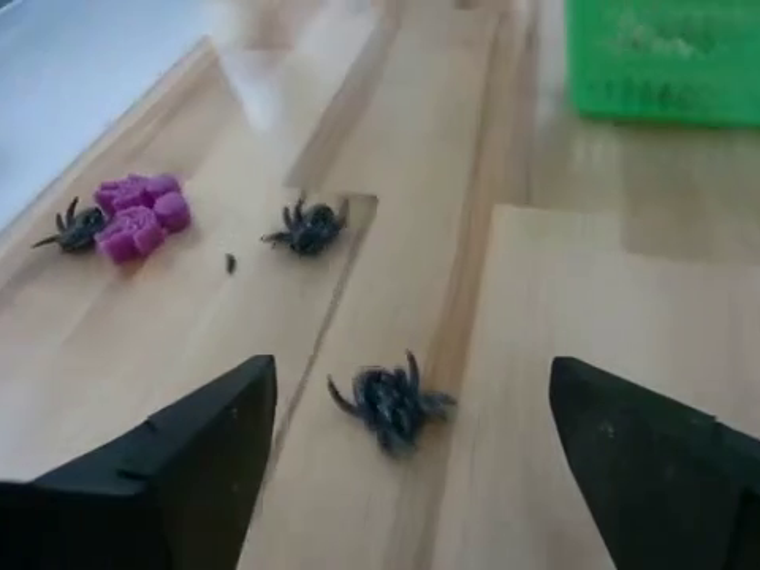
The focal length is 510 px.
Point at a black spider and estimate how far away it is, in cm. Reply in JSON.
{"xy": [391, 402], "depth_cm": 13.7}
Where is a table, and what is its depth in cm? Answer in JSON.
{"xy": [618, 319], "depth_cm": 14.9}
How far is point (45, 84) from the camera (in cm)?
30.0
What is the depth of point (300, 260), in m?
0.180
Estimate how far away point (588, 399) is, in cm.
9.1
